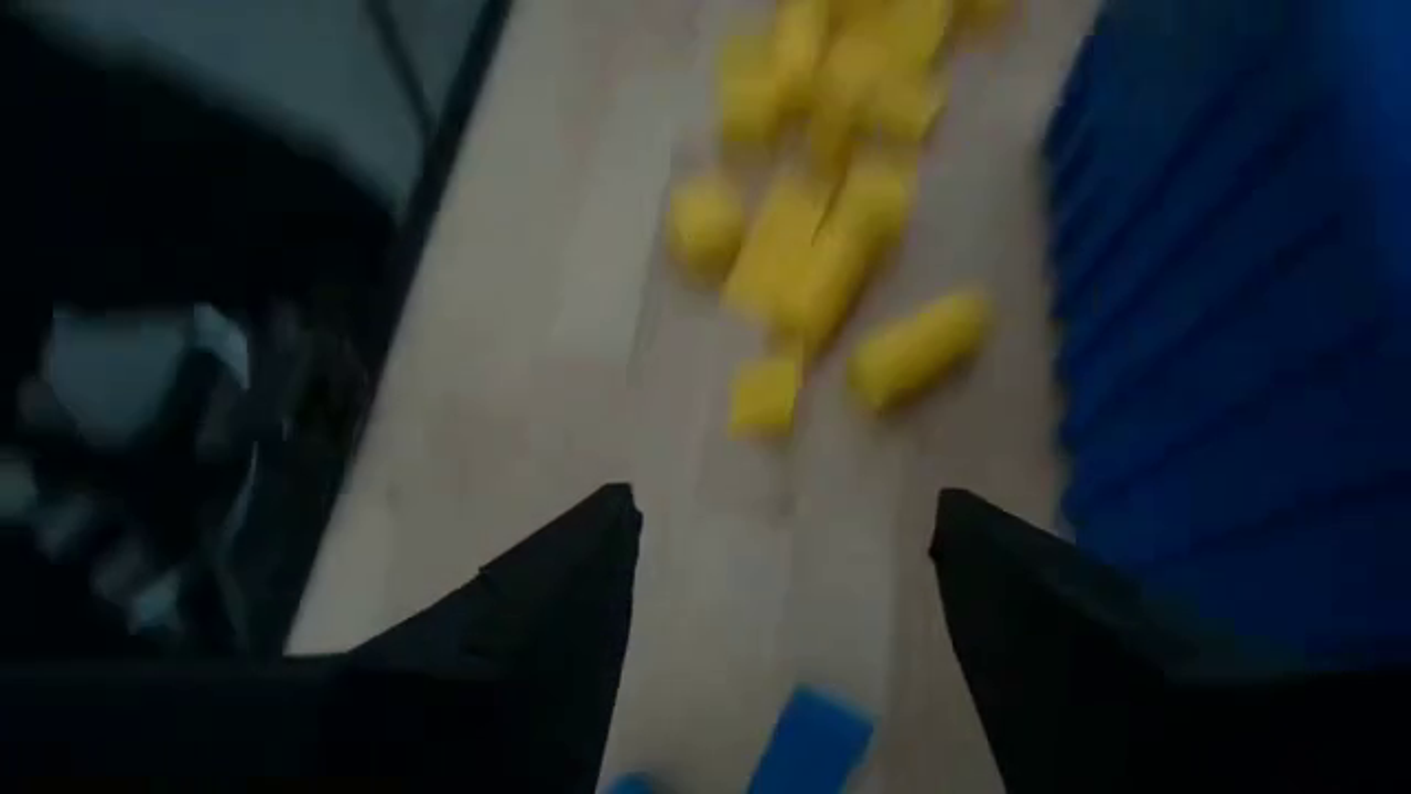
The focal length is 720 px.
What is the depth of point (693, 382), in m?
0.334
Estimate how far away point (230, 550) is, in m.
0.292
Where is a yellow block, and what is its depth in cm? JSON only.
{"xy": [913, 351], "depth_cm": 31.2}
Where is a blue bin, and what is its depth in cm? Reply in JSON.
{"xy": [1226, 142], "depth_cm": 20.0}
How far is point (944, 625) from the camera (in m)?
0.286
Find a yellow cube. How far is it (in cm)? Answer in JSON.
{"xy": [766, 378], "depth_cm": 31.6}
